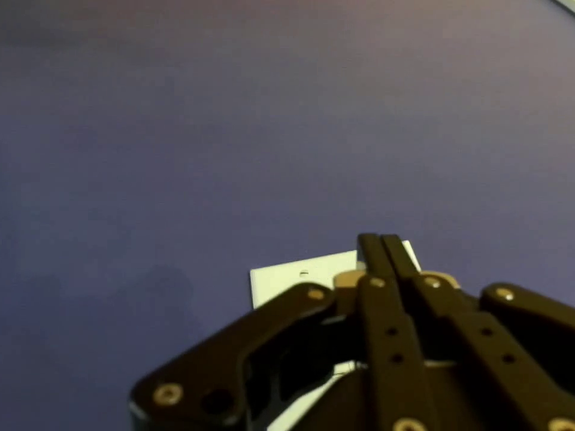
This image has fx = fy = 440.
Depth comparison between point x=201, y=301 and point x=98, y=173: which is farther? Point x=98, y=173.
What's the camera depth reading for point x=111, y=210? 388 mm.
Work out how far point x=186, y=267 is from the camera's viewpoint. 345 mm.
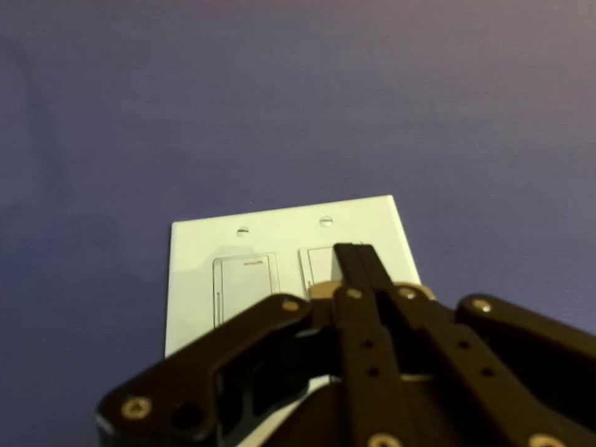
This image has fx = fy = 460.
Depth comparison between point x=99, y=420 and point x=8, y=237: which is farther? Point x=8, y=237.
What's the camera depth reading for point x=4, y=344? 221 mm.
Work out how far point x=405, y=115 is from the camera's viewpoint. 304 mm.
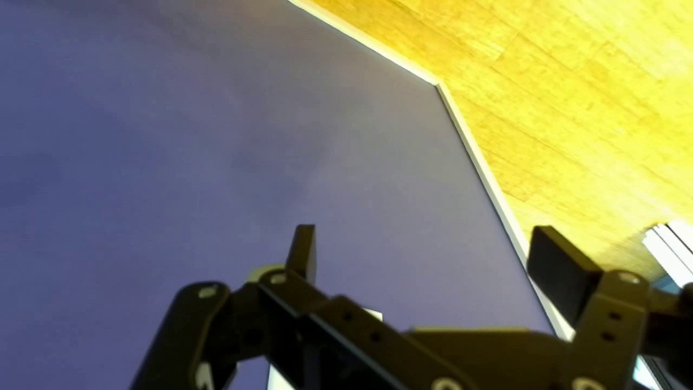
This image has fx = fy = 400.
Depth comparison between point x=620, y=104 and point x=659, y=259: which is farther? Point x=659, y=259.
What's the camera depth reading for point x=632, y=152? 1803 mm.
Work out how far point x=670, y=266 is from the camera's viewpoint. 2098 mm.
